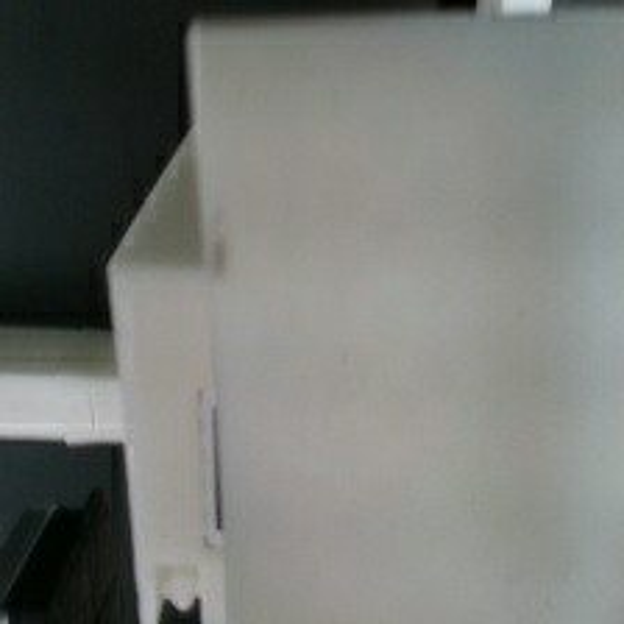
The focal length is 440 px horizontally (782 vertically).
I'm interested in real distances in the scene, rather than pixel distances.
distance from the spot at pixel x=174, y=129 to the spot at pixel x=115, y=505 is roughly 14 centimetres
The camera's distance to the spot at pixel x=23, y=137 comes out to 22 centimetres.
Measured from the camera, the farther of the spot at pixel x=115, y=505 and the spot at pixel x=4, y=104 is the spot at pixel x=115, y=505.
